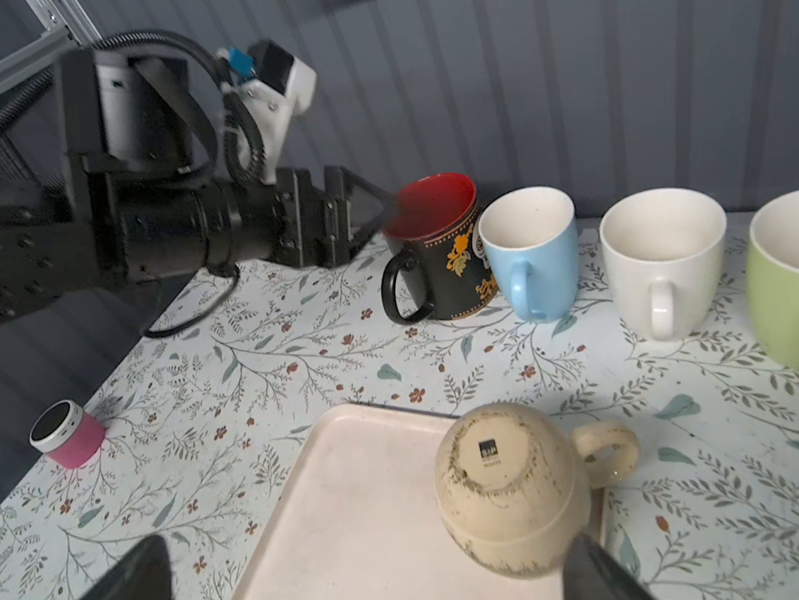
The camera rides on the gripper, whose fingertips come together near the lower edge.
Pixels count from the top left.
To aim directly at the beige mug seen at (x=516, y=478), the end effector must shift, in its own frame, down.
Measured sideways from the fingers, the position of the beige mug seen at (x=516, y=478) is 8.4 cm to the right.
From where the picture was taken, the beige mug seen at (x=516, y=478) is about 28.0 cm away.
